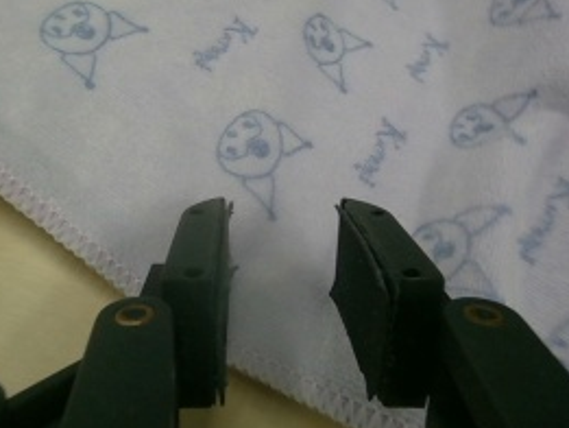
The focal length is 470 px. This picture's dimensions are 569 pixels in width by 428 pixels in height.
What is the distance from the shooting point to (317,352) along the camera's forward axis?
13.0 cm

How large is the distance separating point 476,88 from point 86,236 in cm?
16.6

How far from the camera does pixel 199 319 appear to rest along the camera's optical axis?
0.075 meters

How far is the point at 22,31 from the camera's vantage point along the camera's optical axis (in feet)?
0.470

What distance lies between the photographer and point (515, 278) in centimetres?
17.0

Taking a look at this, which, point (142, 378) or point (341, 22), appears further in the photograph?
point (341, 22)

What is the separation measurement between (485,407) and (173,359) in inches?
1.49

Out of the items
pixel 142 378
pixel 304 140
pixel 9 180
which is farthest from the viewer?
pixel 304 140

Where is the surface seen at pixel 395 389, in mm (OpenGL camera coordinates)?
(18, -29, -81)

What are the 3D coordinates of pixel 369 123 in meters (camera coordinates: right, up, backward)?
(0.031, 0.034, -0.180)

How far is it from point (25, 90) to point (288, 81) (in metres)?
0.088

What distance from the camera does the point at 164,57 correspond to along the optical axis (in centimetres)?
15.9

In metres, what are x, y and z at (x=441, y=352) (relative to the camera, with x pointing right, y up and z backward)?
(0.023, -0.021, -0.073)

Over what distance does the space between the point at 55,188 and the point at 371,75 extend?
0.126 meters

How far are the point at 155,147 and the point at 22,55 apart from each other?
0.169ft

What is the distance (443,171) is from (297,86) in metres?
0.064

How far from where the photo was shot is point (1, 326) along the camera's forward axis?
124 millimetres

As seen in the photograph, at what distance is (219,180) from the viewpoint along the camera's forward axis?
5.72 inches

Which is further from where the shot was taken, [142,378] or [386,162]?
[386,162]

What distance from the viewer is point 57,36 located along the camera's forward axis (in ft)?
0.483

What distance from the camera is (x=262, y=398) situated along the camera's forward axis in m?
0.130

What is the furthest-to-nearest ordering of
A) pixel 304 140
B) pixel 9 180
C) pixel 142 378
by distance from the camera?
pixel 304 140 → pixel 9 180 → pixel 142 378

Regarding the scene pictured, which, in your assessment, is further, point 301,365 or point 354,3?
point 354,3
